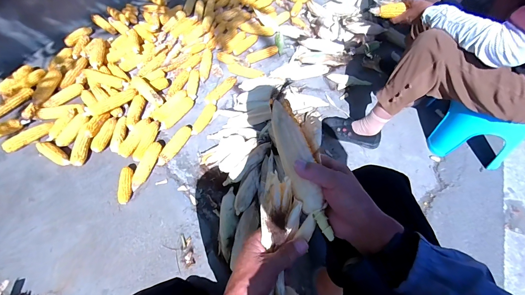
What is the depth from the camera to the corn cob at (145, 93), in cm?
120.2
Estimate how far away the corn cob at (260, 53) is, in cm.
143.5
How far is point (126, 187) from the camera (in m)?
0.954
